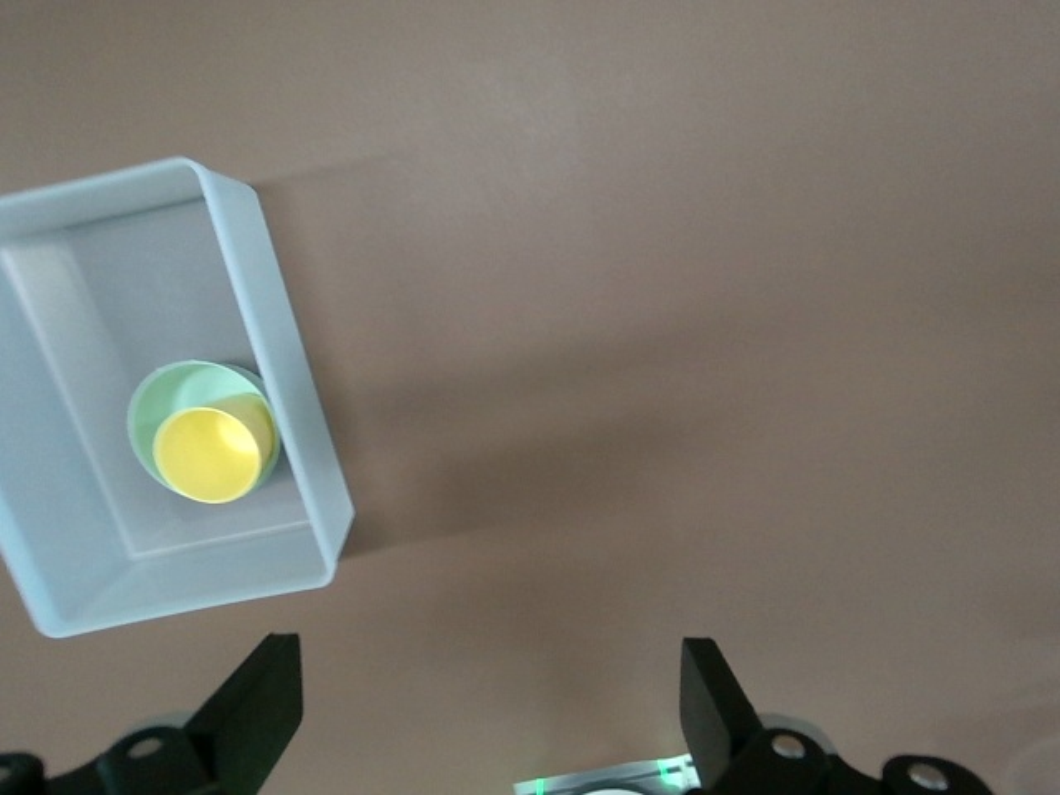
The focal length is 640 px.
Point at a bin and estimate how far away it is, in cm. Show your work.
Position in the image: (272, 315)
Opposite edges: (107, 174), (192, 610)
Apparent size = √((192 - 107)² + (610 - 174)²) = 444 px
Actual size ≈ 32.4 cm
Depth = focal length · actual size / apparent size = 640 · 32.4 / 444 = 46.7 cm
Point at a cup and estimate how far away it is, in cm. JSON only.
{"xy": [212, 452], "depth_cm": 49.9}
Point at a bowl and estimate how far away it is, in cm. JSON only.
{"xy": [164, 395], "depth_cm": 54.7}
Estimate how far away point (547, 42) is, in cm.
48.9
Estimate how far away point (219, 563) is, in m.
0.560
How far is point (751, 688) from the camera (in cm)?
64.9
